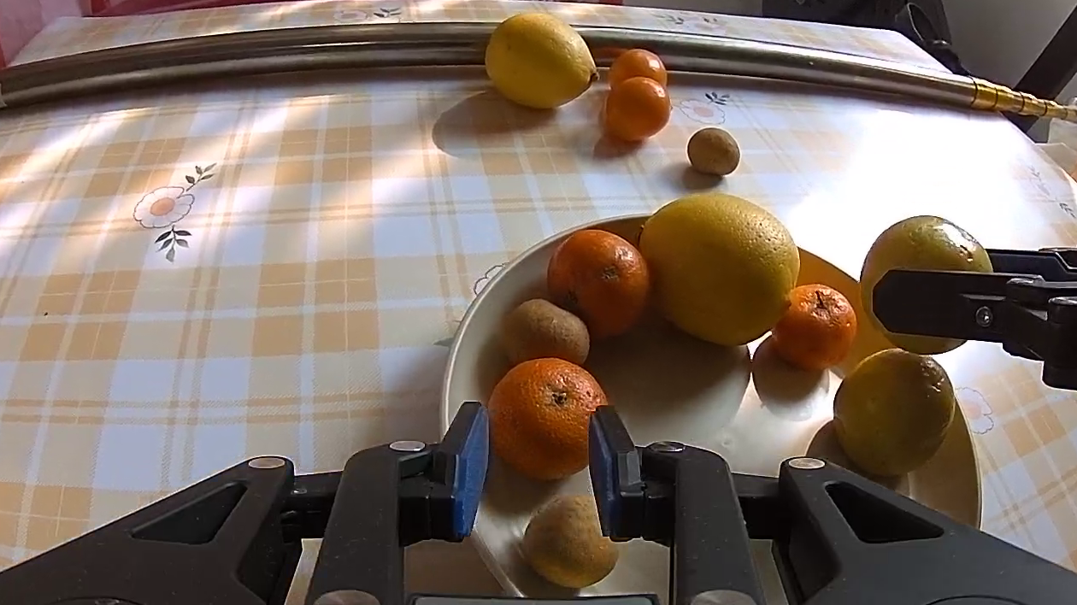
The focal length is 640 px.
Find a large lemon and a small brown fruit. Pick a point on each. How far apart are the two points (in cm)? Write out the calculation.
Large lemon: at (724, 261), depth ≈ 22.4 cm
Small brown fruit: at (534, 331), depth ≈ 21.3 cm
Gap in the image plane ≈ 7.2 cm
Depth gap = 22.4 - 21.3 = 1.1 cm
Straight-line distance = √(gap in the image plane² + depth gap²) = √(7.2² + 1.1²) = 7.3 cm
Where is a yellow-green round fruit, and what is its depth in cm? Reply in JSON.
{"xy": [895, 408], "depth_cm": 19.1}
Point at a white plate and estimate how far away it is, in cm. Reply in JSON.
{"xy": [672, 384], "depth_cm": 23.2}
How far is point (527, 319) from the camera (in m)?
0.21
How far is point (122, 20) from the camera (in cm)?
42.8
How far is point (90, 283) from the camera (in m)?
0.23
